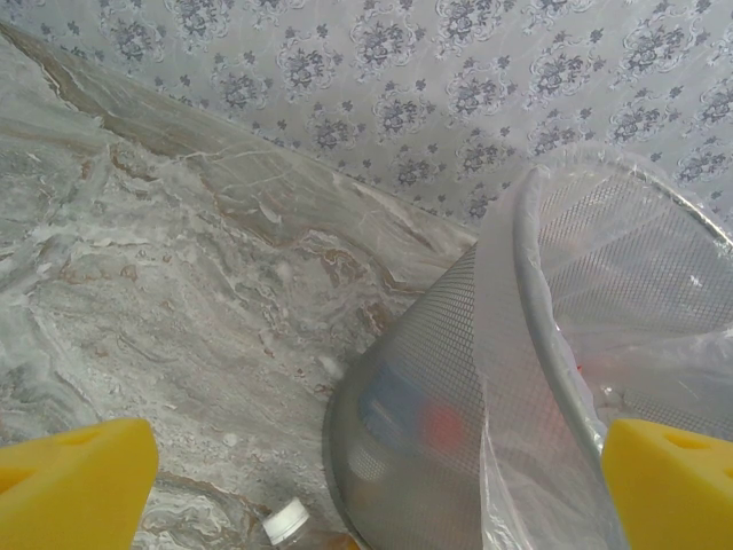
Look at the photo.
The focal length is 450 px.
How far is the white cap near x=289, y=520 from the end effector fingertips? Estimated at 26.1 centimeters.
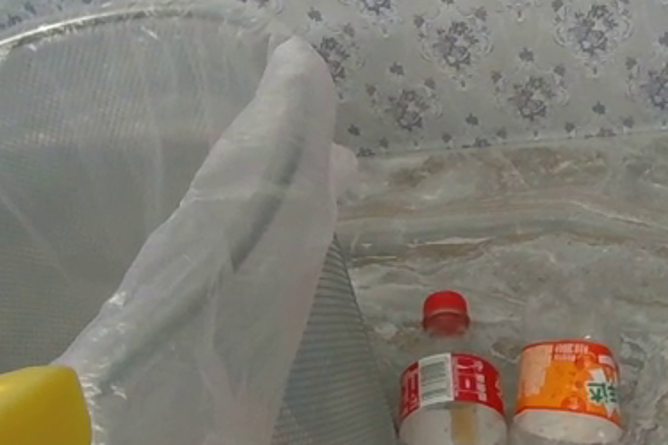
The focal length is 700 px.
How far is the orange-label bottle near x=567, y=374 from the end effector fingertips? Estimated at 32.6 centimeters.
